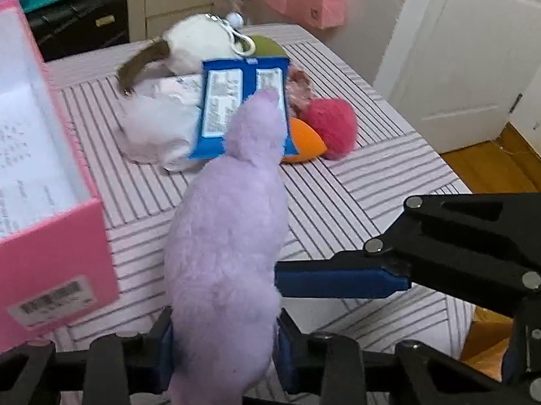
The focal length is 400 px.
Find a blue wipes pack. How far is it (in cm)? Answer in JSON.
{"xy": [231, 81], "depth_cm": 35.3}
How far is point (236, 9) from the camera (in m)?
1.169
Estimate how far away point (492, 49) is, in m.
0.964
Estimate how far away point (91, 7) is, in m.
0.799
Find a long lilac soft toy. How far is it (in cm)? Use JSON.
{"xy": [228, 232], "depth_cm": 13.9}
